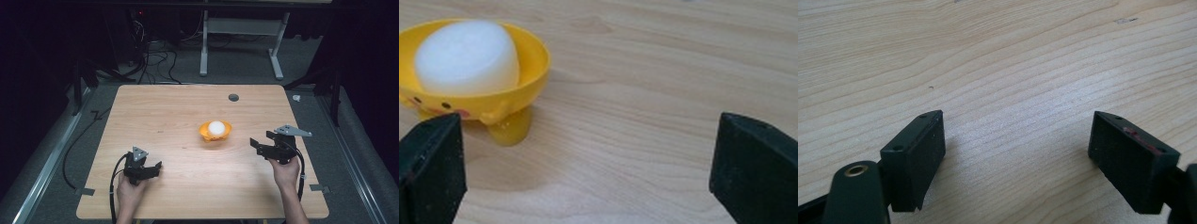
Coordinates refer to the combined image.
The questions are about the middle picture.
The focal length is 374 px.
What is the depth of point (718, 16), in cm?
32.5
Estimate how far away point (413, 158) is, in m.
0.07
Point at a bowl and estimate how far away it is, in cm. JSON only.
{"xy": [478, 93], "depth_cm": 22.3}
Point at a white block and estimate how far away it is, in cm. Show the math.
Pixel: (468, 57)
Endpoints: (415, 64), (516, 53)
Span in pixels = sqrt((516 - 415)^2 + (64 - 53)^2) = 102 px
True span ≈ 6.3 cm
Depth = focal length * true span / span in pixels = 374 * 6.3 / 102 = 23.1 cm
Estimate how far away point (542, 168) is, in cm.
24.4
